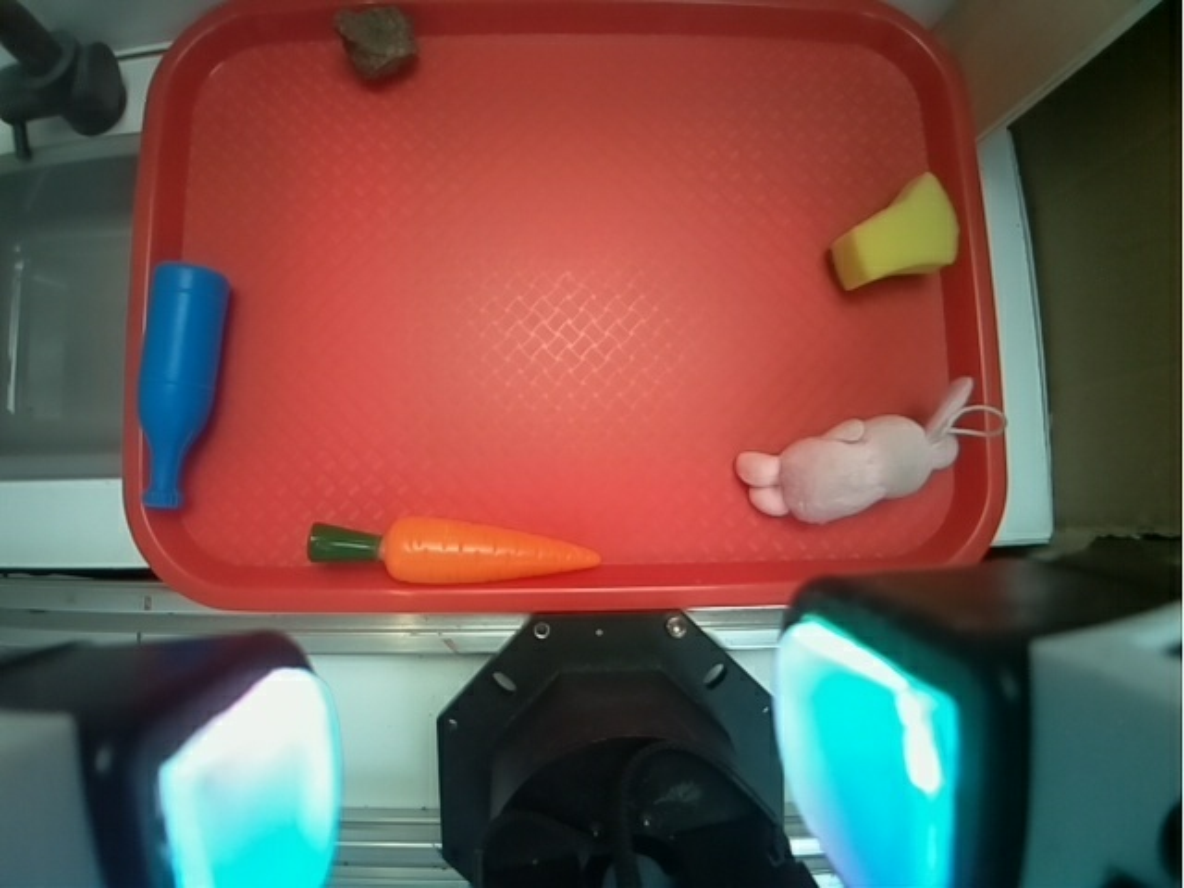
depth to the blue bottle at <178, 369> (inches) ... 10.2
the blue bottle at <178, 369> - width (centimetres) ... 3.1
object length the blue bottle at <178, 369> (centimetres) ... 10.9
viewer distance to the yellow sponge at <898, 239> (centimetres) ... 26.8
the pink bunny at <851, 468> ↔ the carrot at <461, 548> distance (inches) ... 6.6
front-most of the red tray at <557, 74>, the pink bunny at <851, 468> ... pink bunny
